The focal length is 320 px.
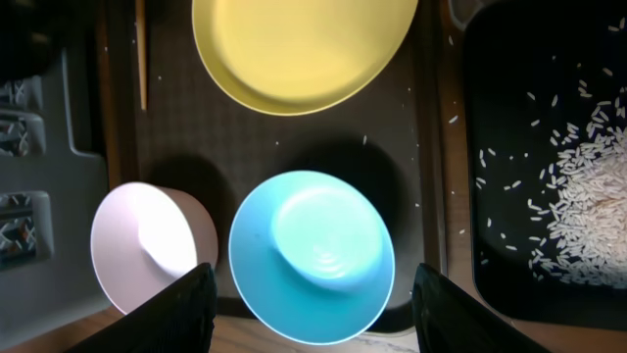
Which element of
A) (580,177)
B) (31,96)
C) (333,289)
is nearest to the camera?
(580,177)

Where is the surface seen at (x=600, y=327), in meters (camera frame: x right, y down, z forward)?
(0.158, 0.083, 0.172)

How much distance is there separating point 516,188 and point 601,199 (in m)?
0.05

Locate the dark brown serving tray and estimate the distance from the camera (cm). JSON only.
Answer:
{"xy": [411, 186], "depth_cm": 23.5}

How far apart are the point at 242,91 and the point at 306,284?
0.559 ft

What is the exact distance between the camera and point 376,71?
0.22 meters

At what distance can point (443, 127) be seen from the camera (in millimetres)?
226

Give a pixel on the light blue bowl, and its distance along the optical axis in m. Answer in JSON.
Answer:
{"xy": [313, 257], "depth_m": 0.263}

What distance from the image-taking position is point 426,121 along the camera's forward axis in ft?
0.75

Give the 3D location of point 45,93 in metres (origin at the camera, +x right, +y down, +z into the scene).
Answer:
(-0.247, -0.076, 0.294)

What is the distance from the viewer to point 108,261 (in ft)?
0.96

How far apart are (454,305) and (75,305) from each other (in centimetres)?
37.0

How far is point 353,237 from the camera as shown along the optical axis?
9.81 inches

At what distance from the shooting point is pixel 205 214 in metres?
0.28

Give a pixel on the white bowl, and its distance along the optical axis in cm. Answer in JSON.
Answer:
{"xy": [152, 244], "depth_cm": 31.8}

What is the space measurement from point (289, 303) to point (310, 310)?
0.02m

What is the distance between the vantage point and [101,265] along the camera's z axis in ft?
0.95

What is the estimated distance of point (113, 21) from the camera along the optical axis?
1.073 ft

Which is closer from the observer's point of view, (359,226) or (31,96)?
(359,226)

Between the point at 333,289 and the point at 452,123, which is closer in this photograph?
the point at 452,123
